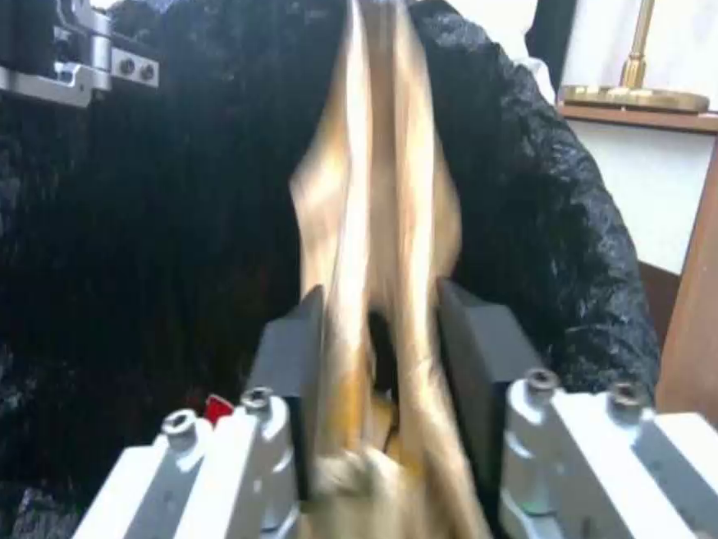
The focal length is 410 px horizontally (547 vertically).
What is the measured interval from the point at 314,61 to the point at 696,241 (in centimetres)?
59.9

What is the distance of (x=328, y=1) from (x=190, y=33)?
0.077 m

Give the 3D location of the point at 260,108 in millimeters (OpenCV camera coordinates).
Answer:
(-60, -74, 246)

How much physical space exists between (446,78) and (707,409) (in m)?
0.813

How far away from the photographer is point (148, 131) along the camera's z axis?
223 mm

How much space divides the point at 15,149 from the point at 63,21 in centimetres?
5.8

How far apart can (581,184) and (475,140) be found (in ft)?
0.191

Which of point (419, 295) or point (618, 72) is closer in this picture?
point (419, 295)

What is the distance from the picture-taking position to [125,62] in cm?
18.0

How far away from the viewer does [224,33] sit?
225mm

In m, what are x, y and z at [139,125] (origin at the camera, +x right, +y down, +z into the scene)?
(-0.120, -0.059, 0.218)

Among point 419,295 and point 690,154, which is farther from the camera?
point 690,154

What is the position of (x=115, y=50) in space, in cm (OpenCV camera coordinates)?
(-10.7, -7.2, 17.4)

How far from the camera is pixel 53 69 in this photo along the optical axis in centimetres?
14.8

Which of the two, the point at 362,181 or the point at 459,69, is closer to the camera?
the point at 362,181

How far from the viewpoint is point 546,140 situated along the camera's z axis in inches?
7.74

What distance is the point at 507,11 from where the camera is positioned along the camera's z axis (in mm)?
956

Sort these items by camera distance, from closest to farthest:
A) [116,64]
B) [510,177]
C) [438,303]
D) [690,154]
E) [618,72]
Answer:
[438,303] → [116,64] → [510,177] → [690,154] → [618,72]

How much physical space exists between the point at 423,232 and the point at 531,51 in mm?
1063

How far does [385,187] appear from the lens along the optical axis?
0.138 metres

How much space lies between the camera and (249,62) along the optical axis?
0.770 ft

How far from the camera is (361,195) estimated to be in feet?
0.429

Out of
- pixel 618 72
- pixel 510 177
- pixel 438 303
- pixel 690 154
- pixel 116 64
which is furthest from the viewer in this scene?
pixel 618 72
